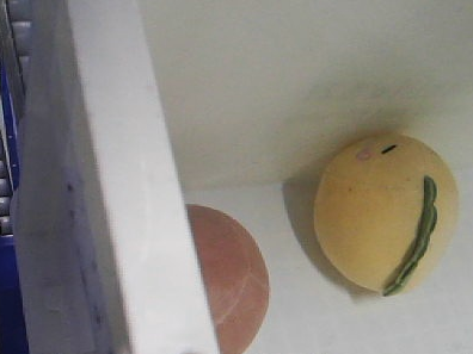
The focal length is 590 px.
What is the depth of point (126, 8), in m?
0.109
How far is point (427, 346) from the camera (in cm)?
35.9
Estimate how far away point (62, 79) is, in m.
0.117
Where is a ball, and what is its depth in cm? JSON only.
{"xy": [234, 271], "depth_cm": 26.8}
